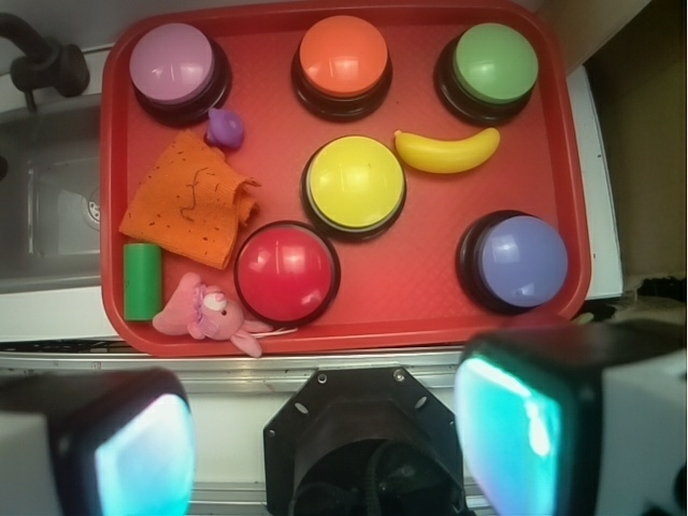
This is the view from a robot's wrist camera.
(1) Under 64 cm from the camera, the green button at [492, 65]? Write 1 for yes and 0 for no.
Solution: 1
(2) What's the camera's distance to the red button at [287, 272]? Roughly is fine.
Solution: 27 cm
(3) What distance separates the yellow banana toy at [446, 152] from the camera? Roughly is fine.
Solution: 28 cm
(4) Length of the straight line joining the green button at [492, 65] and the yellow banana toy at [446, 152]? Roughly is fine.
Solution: 8 cm
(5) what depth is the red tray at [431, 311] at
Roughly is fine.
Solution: 30 cm
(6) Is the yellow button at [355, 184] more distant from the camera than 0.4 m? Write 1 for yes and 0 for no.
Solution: 0
